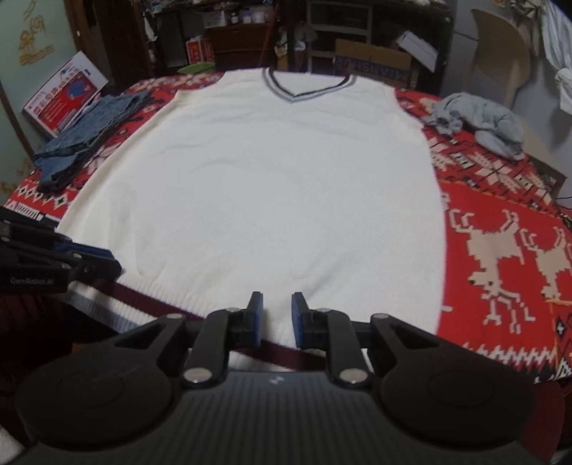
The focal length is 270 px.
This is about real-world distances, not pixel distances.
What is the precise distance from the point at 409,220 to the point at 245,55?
1.823 meters

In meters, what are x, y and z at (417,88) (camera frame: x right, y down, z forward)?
(0.892, -0.915, 1.318)

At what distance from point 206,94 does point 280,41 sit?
1421 mm

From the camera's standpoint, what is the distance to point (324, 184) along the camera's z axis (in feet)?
0.858

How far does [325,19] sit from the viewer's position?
1.375 metres

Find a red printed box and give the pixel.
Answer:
[64, 97]

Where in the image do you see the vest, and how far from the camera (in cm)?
(279, 186), 26.3 cm

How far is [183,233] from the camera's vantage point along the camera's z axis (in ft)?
0.768

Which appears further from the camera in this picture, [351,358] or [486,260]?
[486,260]

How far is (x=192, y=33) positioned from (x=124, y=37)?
66.0 cm

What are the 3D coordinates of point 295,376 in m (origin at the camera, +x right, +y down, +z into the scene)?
(0.005, 0.034, 0.056)

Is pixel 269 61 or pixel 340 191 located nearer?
pixel 340 191

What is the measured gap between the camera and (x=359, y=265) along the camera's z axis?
0.661 feet

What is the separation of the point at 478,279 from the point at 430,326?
80 mm

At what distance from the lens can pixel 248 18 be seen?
1.379 metres

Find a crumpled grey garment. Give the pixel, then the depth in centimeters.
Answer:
(479, 122), 33.2 centimeters

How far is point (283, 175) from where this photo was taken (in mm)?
273

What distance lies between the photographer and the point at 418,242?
0.209 meters

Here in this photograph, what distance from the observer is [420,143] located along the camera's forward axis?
1.027ft

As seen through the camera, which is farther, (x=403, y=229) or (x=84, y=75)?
(x=84, y=75)
